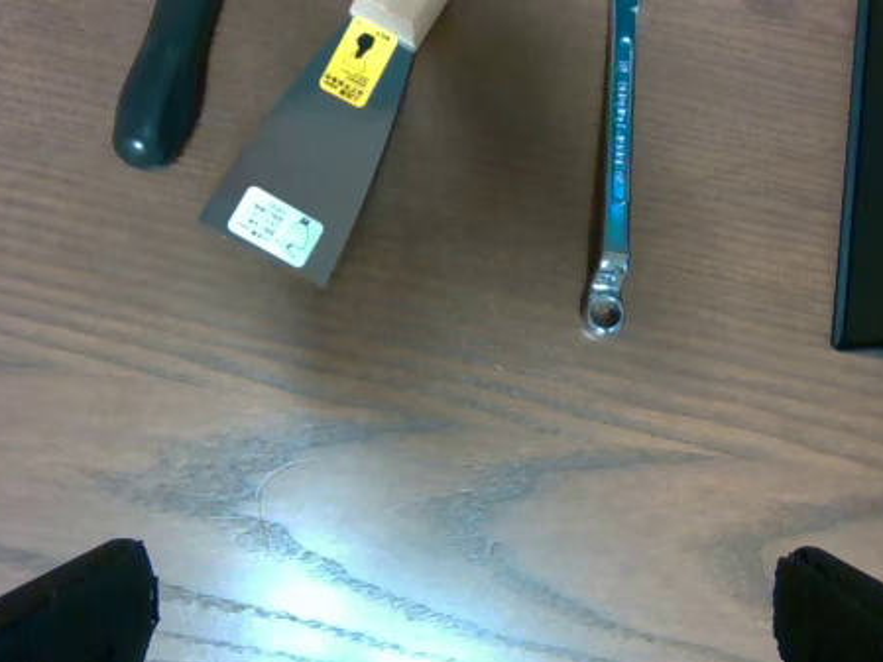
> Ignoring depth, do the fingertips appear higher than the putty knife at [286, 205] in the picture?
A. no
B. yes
A
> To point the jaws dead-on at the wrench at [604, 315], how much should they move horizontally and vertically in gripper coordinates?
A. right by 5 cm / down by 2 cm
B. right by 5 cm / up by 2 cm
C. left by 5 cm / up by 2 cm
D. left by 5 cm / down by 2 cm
A
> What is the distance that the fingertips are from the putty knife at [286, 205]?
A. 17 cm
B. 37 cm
A
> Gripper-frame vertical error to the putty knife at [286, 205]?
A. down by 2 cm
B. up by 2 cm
B
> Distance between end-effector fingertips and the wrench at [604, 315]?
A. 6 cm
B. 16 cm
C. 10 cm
B
